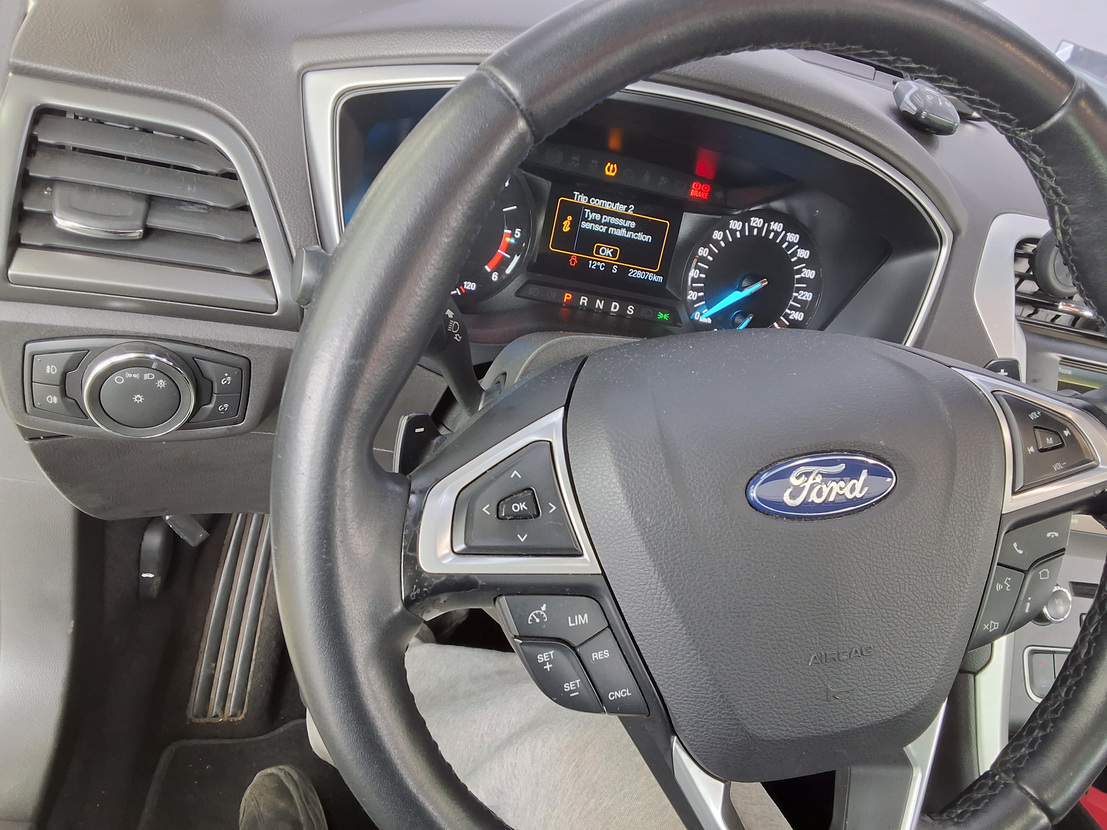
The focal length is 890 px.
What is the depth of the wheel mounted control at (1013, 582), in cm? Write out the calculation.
Edges: (1070, 513), (968, 648)
True span ≈ 6.9 cm
Apparent span = √((1070 − 968)² + (648 − 513)²) = 169 px
Depth = focal length × true span / apparent span = 890 × 6.9 / 169 = 36.3 cm
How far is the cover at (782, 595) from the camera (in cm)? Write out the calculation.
Edges: (780, 332), (780, 779)
True span ≈ 17.2 cm
Apparent span = 779 − 332 = 447 px
Depth = focal length × true span / apparent span = 890 × 17.2 / 447 = 34.2 cm
